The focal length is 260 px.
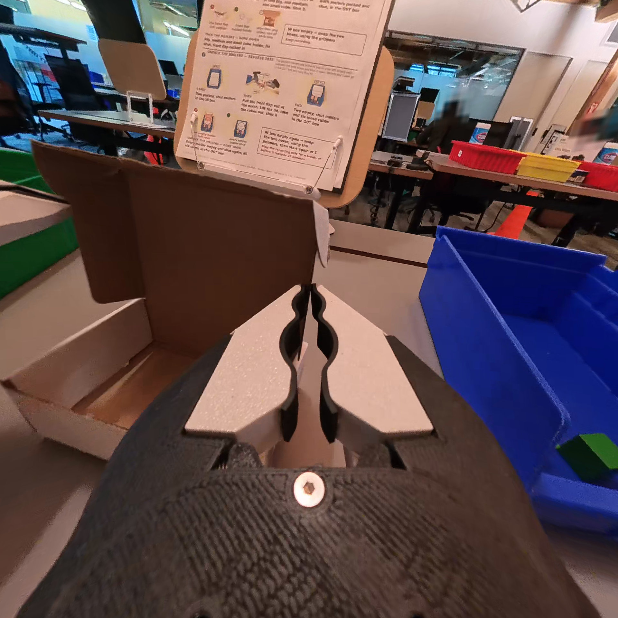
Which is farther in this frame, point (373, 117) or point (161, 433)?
point (373, 117)

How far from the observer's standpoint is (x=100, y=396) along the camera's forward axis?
0.20m

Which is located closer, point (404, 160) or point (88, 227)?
point (88, 227)

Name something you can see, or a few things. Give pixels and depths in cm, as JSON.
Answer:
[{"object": "worktop", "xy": [374, 294], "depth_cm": 38.3}, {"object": "mailer box", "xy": [83, 384], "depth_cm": 19.2}, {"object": "blue bin", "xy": [494, 321], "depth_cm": 18.8}, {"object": "stand", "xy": [381, 97], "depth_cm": 38.4}, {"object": "green cube", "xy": [588, 456], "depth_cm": 19.6}]

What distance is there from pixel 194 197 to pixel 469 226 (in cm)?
383.5

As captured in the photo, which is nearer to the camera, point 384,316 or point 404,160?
point 384,316

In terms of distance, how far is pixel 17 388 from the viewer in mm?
153

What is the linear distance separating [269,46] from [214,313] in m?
0.45

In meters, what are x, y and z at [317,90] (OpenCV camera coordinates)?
(0.013, -0.335, 0.397)

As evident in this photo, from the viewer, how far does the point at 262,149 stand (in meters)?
0.42

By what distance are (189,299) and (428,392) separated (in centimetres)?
19.3

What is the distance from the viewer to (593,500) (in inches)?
5.67

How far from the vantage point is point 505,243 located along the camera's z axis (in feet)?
1.11

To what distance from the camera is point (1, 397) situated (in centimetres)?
19.7

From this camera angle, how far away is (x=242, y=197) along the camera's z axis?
15.6 cm

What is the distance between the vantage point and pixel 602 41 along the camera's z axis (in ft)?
15.90

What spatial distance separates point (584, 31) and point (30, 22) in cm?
944.6

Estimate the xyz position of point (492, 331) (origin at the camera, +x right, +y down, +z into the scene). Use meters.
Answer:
(0.135, 0.017, 0.190)
